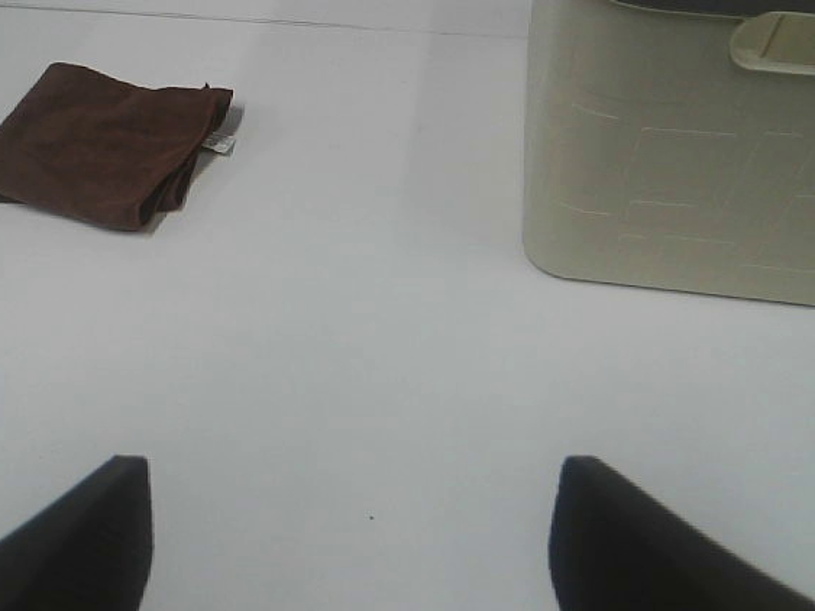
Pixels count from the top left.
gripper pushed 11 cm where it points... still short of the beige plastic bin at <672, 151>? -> Yep.
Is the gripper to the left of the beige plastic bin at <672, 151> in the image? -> Yep.
